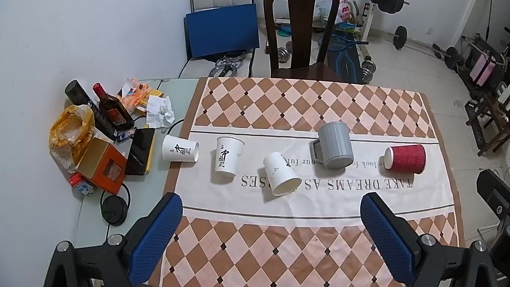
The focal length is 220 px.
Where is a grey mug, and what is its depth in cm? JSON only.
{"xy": [332, 149], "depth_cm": 50.7}
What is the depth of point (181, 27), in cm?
110.2
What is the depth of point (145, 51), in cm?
78.9
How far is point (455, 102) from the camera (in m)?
1.708
